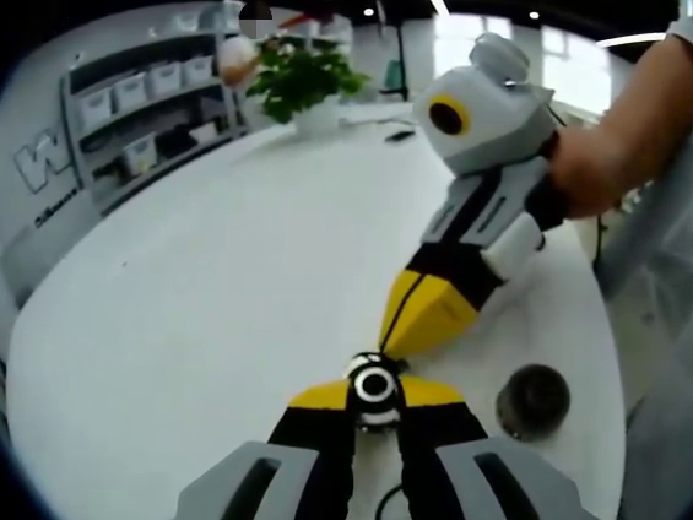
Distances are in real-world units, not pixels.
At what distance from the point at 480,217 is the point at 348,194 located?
0.246 m

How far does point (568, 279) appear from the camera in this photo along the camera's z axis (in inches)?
6.62

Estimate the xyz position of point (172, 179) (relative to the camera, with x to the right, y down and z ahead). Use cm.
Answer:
(-60.1, -27.0, 71.5)

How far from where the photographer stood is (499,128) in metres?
0.107

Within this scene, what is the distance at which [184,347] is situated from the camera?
6.84 inches

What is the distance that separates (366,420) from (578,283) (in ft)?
0.688

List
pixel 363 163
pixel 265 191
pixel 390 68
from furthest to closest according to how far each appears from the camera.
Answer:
pixel 390 68 → pixel 363 163 → pixel 265 191

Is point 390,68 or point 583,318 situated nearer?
point 583,318

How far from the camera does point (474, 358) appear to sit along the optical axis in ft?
0.452

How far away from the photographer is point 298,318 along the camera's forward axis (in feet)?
0.612

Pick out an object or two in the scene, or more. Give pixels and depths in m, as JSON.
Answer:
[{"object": "small metal wheel", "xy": [373, 386], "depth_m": 0.122}]

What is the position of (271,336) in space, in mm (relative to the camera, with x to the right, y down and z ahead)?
(-54, 54, 176)

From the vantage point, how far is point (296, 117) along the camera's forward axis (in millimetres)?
700

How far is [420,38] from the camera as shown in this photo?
131.49 inches

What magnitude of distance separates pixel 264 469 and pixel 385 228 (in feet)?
0.788

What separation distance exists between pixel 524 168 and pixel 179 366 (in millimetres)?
266

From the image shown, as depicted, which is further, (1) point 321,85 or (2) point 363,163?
(1) point 321,85

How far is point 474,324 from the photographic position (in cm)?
15.8
